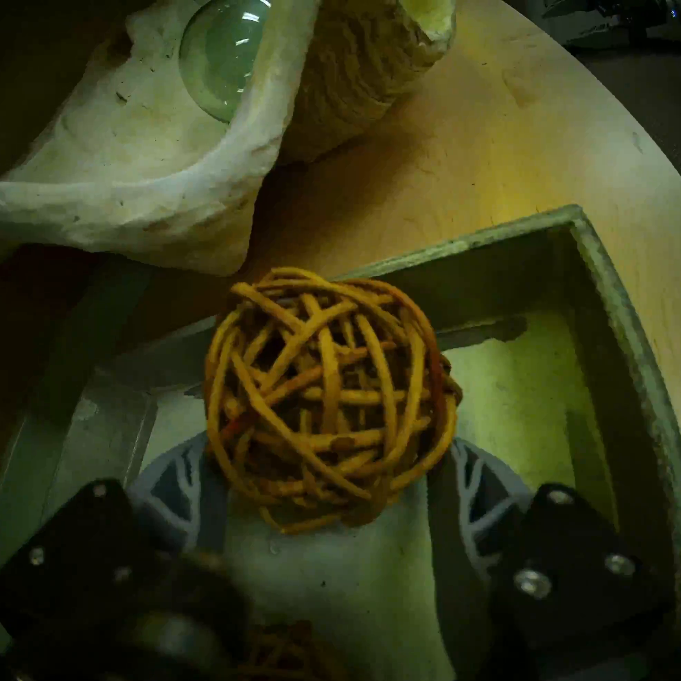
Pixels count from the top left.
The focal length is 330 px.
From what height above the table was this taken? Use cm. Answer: 13.5 centimeters
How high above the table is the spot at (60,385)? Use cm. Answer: 2.9 centimeters
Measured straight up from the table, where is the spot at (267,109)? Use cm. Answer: 10.3 centimeters
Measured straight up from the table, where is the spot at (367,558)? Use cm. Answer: 0.0 centimeters
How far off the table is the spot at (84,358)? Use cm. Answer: 2.2 centimeters
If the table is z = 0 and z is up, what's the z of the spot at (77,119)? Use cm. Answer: 15.0 centimeters
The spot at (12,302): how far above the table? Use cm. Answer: 9.4 centimeters
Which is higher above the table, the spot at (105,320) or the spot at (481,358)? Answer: The spot at (105,320)
